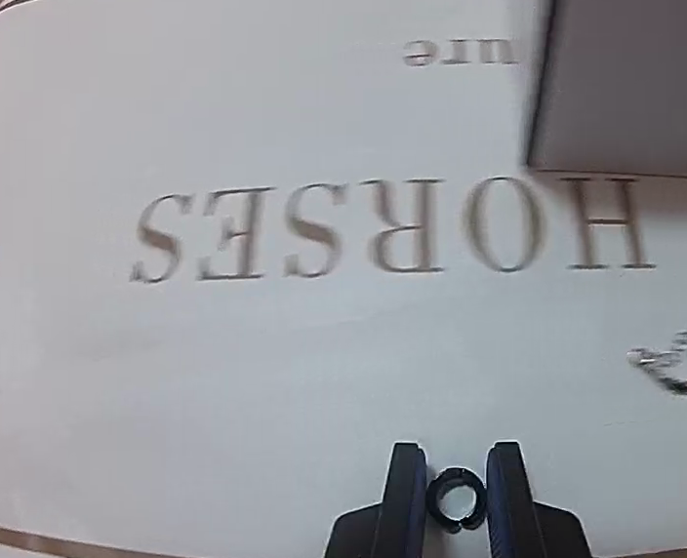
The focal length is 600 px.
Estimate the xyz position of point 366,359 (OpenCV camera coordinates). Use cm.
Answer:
(0.5, 1.9, 14.3)

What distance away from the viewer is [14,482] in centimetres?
14.5

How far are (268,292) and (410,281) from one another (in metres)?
0.037

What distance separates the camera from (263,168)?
172 millimetres

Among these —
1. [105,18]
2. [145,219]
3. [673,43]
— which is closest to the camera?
[673,43]

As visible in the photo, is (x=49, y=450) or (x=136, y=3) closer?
(x=49, y=450)

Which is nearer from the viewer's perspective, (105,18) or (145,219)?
(145,219)

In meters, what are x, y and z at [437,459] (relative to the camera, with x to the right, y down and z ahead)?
(0.021, 0.041, 0.130)

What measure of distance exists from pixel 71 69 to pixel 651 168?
210mm

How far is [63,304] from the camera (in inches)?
6.51

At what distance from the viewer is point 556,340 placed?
136 millimetres

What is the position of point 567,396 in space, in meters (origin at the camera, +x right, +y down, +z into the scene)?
(0.052, 0.027, 0.130)

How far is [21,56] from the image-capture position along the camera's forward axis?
22.3 cm

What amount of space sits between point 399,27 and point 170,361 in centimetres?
12.7

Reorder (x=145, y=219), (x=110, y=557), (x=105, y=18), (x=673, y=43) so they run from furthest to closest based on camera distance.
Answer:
1. (x=105, y=18)
2. (x=145, y=219)
3. (x=110, y=557)
4. (x=673, y=43)

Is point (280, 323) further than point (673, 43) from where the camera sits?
Yes

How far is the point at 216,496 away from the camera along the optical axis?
13.5cm

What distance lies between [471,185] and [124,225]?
102 mm

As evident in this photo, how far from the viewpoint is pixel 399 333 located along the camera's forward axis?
5.67 inches

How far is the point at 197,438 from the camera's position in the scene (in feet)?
0.466

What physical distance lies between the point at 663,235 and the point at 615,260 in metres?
0.016

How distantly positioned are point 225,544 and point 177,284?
2.74 inches

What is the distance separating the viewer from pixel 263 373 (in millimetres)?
146
